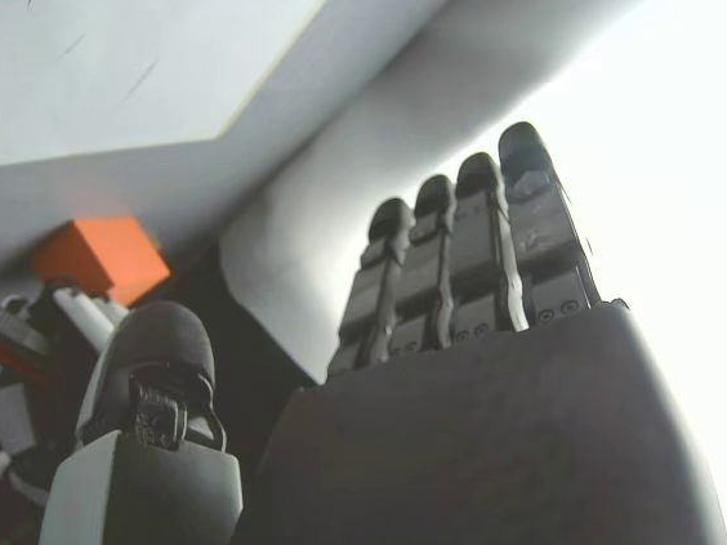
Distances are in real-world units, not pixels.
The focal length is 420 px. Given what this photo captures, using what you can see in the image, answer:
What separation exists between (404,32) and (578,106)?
15.6 centimetres

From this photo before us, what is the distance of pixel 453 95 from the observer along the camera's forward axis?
38.5 centimetres

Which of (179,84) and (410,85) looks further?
(410,85)

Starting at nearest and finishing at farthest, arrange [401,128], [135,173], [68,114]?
[68,114]
[135,173]
[401,128]

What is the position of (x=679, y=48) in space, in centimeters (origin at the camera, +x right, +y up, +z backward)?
(23.0, 16.3, -29.9)

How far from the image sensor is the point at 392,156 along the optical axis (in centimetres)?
42.8

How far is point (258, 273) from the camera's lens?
0.540m

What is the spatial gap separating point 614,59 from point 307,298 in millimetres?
376

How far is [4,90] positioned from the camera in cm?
17.6

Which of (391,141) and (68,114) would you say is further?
(391,141)

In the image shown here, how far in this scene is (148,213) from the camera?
0.382 meters

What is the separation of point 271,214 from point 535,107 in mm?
311

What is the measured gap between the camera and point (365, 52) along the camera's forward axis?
1.141 feet

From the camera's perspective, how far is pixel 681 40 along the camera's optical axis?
0.974 feet

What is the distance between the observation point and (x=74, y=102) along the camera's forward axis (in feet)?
0.675

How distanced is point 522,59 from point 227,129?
241mm

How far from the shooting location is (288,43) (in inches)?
10.55

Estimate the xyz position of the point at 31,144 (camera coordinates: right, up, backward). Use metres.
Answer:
(-0.163, 0.063, -0.216)

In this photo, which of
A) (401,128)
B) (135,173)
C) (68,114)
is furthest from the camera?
(401,128)

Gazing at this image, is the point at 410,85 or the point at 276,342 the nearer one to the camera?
the point at 410,85

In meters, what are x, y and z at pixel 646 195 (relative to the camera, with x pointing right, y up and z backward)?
(0.237, 0.065, -0.347)

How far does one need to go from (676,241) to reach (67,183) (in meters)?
0.453

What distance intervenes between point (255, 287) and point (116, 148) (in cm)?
29.8
